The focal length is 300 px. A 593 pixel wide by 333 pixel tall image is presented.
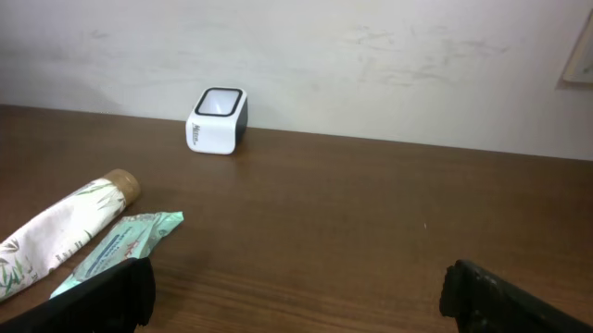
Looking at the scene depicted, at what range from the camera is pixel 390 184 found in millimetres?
467

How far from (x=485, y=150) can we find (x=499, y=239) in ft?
0.92

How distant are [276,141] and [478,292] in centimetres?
52.7

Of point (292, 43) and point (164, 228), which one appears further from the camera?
point (292, 43)

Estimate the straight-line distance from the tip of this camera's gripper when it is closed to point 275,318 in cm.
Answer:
19.9

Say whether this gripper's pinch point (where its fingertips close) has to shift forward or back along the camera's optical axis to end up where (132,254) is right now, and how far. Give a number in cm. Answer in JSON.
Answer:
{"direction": "forward", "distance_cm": 18.0}

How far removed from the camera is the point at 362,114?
598 millimetres

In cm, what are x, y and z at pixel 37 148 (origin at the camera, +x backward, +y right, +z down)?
(-54.7, -47.1, -3.2)

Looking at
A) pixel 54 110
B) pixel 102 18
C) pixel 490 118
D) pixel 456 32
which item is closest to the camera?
pixel 456 32

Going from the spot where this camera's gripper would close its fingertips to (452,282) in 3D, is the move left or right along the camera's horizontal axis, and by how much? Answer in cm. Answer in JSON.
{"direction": "right", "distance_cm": 4.9}

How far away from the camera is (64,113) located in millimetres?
711

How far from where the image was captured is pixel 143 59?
63.2 cm

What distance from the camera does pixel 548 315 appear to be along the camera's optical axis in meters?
0.06

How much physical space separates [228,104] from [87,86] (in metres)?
0.39

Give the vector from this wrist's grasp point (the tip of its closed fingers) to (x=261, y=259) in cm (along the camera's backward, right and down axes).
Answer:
(-23.2, -3.5, 6.7)

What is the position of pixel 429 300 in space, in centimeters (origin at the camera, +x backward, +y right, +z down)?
(-28.6, 13.0, 12.9)

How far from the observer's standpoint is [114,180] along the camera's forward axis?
1.216 feet

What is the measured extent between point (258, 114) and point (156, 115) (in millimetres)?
247

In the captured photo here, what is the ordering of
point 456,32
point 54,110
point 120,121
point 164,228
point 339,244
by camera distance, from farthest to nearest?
1. point 54,110
2. point 120,121
3. point 456,32
4. point 339,244
5. point 164,228

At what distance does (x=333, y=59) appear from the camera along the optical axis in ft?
1.84

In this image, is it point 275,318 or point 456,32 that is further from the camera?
point 456,32

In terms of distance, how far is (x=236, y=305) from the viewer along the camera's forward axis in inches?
10.90

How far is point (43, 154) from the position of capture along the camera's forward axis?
0.53m

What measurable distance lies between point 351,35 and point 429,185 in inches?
11.51

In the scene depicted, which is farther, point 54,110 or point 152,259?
point 54,110

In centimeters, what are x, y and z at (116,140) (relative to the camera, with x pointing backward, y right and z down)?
(-58.4, -34.7, -5.0)

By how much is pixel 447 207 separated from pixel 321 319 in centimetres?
25.5
